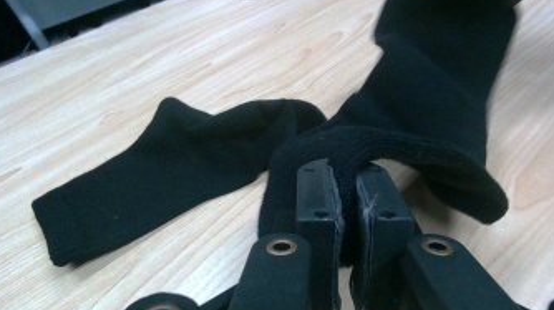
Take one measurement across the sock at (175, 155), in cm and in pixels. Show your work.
Real size ≈ 17.3 cm
Endpoints: (40, 223), (291, 99)
Apparent size = √((291 − 40)² + (223 − 99)²) = 280 px
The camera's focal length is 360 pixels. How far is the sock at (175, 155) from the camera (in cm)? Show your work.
Depth = focal length × real size / apparent size = 360 × 17.3 / 280 = 22.2 cm
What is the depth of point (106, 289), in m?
0.193
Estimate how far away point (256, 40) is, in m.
0.368
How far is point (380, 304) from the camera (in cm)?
8.4
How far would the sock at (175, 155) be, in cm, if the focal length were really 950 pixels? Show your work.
Depth = focal length × real size / apparent size = 950 × 17.3 / 280 = 58.7 cm
